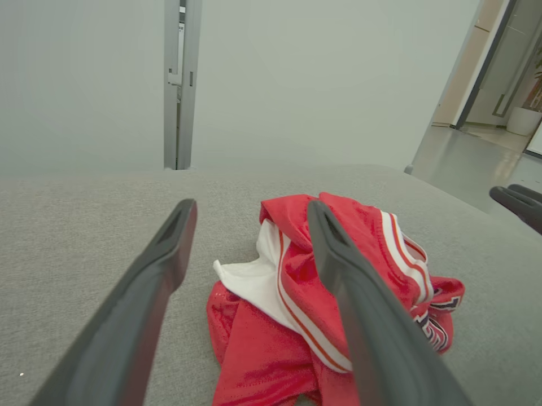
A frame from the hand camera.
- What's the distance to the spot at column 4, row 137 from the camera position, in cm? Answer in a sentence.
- The distance between the lens and the spot at column 4, row 137 is 54 cm.
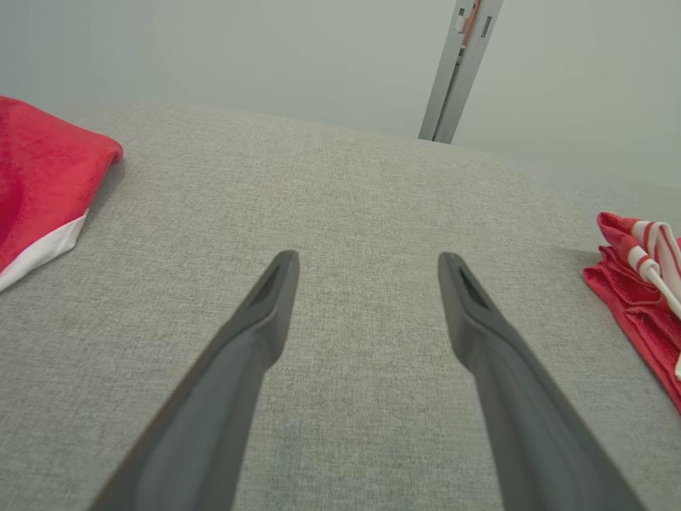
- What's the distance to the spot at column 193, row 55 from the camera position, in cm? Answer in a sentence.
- The distance between the lens and the spot at column 193, row 55 is 66 cm.
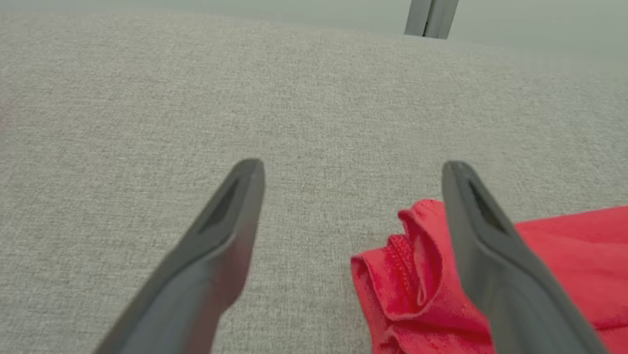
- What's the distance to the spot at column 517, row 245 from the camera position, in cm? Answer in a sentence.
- The distance between the lens and the spot at column 517, row 245 is 8 cm.
